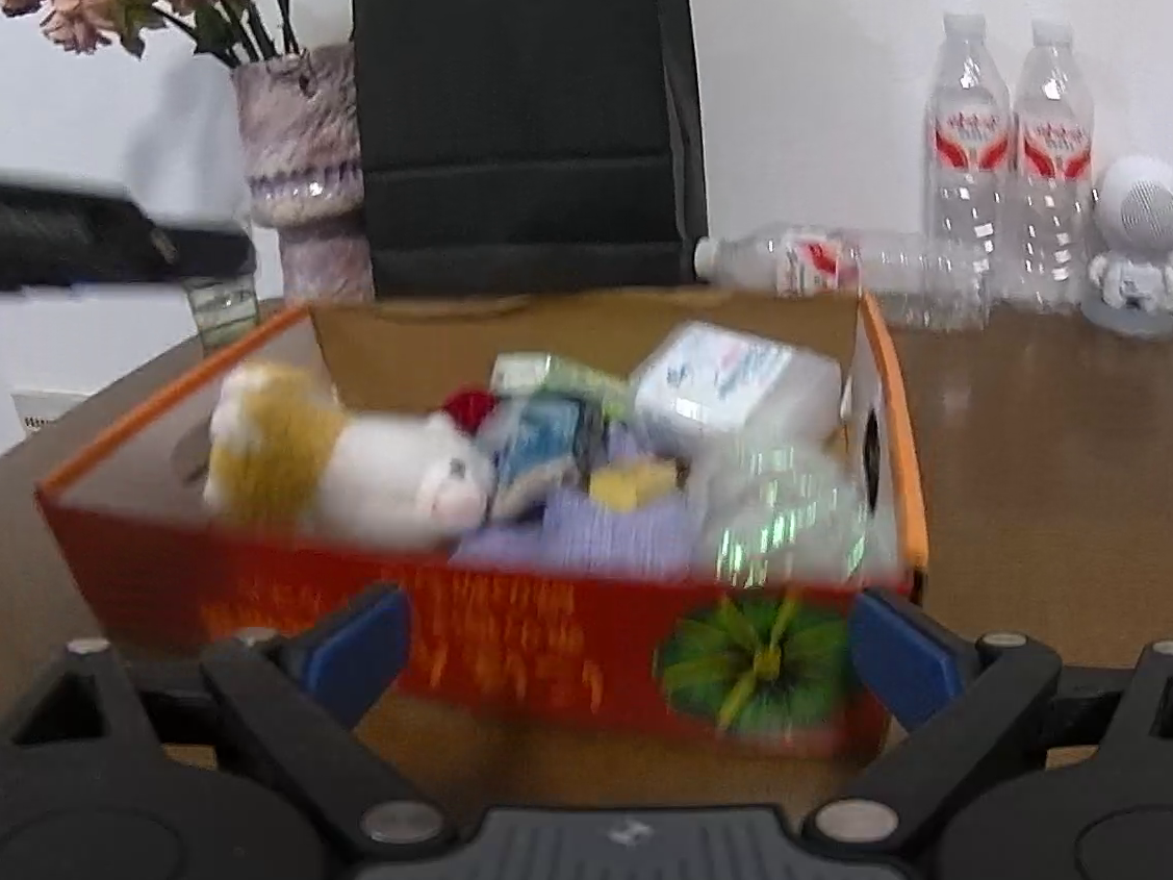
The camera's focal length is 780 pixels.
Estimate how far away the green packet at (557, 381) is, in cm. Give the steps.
Actual span ~ 7.1 cm
Edge pixels: (492, 367), (630, 397)
Span in pixels = sqrt((630 - 492)**2 + (397 - 367)**2) = 141 px
Distance = focal length * actual span / span in pixels = 780 * 7.1 / 141 = 39.3 cm
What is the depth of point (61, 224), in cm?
12.3
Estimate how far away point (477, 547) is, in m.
0.294
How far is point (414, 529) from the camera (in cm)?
29.3
